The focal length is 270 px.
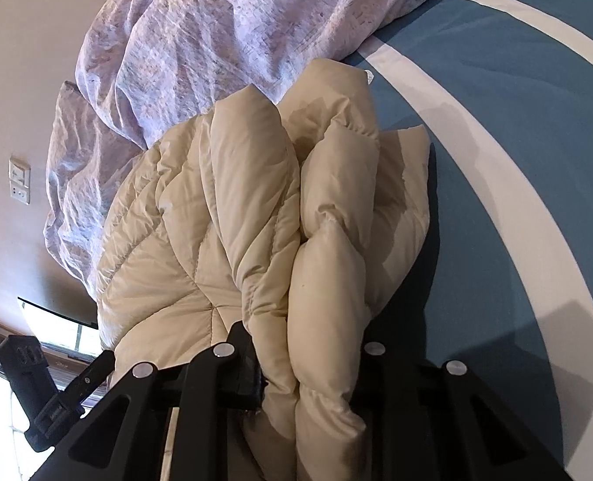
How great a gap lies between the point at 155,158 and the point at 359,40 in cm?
21.8

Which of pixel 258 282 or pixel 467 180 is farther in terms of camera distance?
pixel 467 180

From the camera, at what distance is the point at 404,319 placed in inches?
4.70

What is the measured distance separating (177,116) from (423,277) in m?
0.322

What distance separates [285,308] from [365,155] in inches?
2.33

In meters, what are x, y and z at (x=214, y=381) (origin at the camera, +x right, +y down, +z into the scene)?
(-0.023, 0.040, 0.066)

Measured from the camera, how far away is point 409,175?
0.112m

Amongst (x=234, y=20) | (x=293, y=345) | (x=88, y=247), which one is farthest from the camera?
(x=88, y=247)

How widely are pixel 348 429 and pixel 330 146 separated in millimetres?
89

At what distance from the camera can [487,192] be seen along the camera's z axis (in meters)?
0.106

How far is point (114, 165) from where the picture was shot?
39.2 cm

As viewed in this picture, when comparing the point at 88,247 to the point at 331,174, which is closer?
the point at 331,174

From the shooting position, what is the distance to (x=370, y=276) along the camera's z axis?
9.8cm

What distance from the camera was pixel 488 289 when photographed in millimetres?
94

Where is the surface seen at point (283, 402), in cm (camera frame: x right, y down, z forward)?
(-0.4, 4.9, 7.0)

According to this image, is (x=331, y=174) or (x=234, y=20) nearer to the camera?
(x=331, y=174)

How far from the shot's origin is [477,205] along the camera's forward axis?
10.8 cm

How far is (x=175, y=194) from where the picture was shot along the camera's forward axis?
0.131 meters

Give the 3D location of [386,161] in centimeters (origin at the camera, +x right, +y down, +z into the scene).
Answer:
(4.0, -3.5, 11.2)

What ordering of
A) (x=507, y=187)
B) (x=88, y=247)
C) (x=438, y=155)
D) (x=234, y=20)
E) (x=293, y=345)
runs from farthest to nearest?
(x=88, y=247) → (x=234, y=20) → (x=438, y=155) → (x=507, y=187) → (x=293, y=345)

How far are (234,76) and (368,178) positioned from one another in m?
0.240

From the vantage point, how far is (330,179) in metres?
0.084
